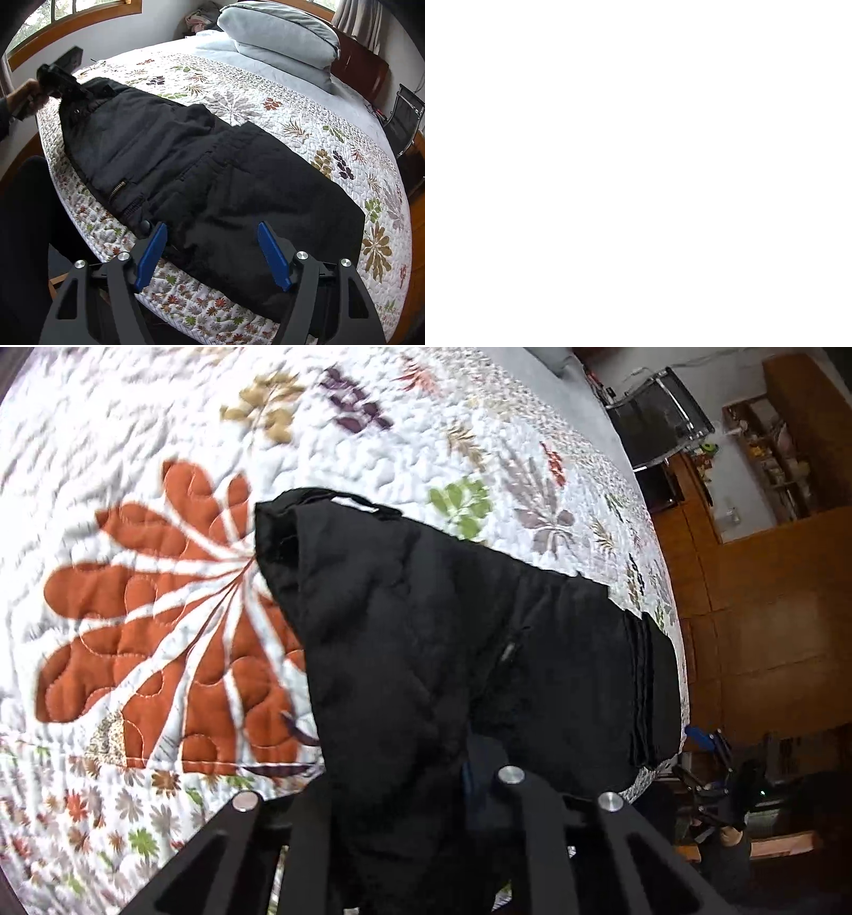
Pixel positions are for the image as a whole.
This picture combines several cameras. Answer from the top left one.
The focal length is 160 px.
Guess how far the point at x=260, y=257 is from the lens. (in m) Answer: 0.147 m
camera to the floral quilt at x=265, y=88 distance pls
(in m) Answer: 0.527 m
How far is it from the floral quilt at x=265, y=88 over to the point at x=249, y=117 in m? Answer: 0.271 m
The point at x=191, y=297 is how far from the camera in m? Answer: 0.160 m
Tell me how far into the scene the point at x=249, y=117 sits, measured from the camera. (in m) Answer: 0.378 m
